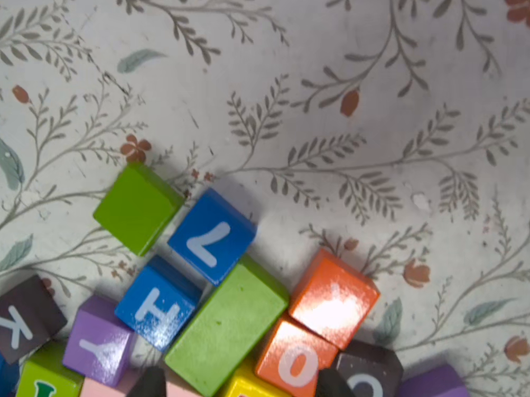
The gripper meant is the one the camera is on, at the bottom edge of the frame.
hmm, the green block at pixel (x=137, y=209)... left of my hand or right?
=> left
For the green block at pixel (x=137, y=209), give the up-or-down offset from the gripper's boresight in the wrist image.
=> 0.9 cm up
